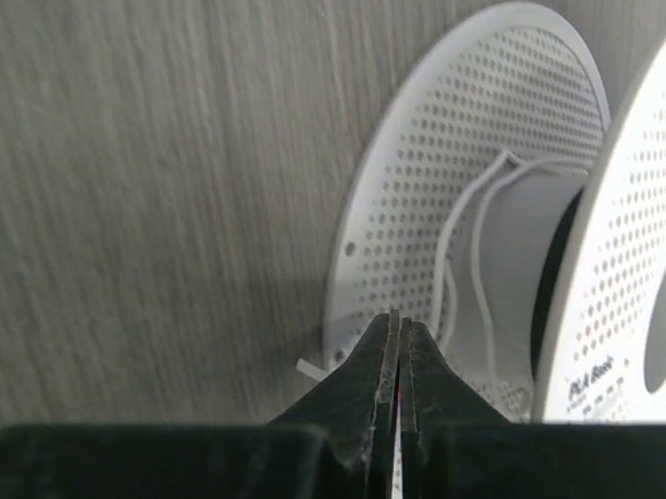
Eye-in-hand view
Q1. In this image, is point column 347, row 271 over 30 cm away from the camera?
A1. no

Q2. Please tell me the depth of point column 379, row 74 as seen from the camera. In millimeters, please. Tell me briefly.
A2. The range from the camera to point column 379, row 74 is 154 mm.

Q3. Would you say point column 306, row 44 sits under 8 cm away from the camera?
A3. no

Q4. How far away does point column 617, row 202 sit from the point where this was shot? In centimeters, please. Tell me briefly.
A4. The estimated depth of point column 617, row 202 from the camera is 11.7 cm.

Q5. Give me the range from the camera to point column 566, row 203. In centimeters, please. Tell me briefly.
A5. From the lens, point column 566, row 203 is about 18.7 cm away.

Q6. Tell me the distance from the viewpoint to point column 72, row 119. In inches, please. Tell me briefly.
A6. The range from the camera to point column 72, row 119 is 4.1 in.

